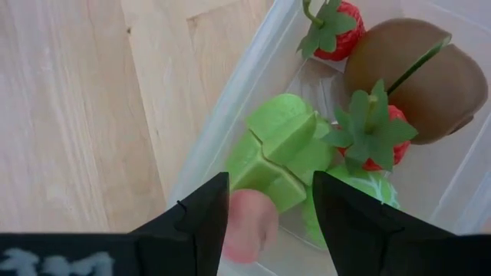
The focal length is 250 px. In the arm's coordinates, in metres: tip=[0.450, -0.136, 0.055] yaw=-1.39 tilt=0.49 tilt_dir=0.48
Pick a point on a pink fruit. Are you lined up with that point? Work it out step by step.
Pink fruit: at (253, 213)
Spot straight below the gripper: (272, 179)
Error right in the image ≈ -0.008 m
Error up in the image ≈ -0.015 m
Image right, in the arm's axes = (cos(yaw), sin(yaw)) = (cos(-1.39), sin(-1.39)) = (0.180, -0.984)
Image up, in the arm's axes = (-sin(yaw), cos(yaw)) = (0.984, 0.180)
Move = error right · image right + error up · image up = -0.008 · (0.180, -0.984) + (-0.015) · (0.984, 0.180) = (-0.016, 0.005) m
Goal = tip + move = (0.450, -0.136) + (-0.016, 0.005) = (0.434, -0.131) m
Distance to move = √((-0.016)² + 0.005²) = 0.017 m
Lined up (within 0.02 m)? 0.017 < 0.02, so yes
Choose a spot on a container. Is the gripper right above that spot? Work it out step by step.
Container: at (440, 179)
Spot straight below the gripper: (272, 179)
Error right in the image ≈ 0.100 m
Error up in the image ≈ -0.001 m
Image right, in the arm's axes = (cos(yaw), sin(yaw)) = (cos(-1.39), sin(-1.39)) = (0.180, -0.984)
Image up, in the arm's axes = (-sin(yaw), cos(yaw)) = (0.984, 0.180)
Move = error right · image right + error up · image up = 0.100 · (0.180, -0.984) + (-0.001) · (0.984, 0.180) = (0.017, -0.099) m
Goal = tip + move = (0.450, -0.136) + (0.017, -0.099) = (0.467, -0.235) m
Distance to move = √(0.017² + (-0.099)²) = 0.100 m
Lined up (within 0.02 m)? 0.100 ≥ 0.02, so no
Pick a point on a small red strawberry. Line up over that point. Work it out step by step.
Small red strawberry: at (336, 31)
Spot straight below the gripper: (272, 179)
Error right in the image ≈ 0.035 m
Error up in the image ≈ 0.078 m
Image right, in the arm's axes = (cos(yaw), sin(yaw)) = (cos(-1.39), sin(-1.39)) = (0.180, -0.984)
Image up, in the arm's axes = (-sin(yaw), cos(yaw)) = (0.984, 0.180)
Move = error right · image right + error up · image up = 0.035 · (0.180, -0.984) + 0.078 · (0.984, 0.180) = (0.083, -0.020) m
Goal = tip + move = (0.450, -0.136) + (0.083, -0.020) = (0.533, -0.156) m
Distance to move = √(0.083² + (-0.020)²) = 0.085 m
Lined up already (within 0.02 m)? 0.085 ≥ 0.02, so no
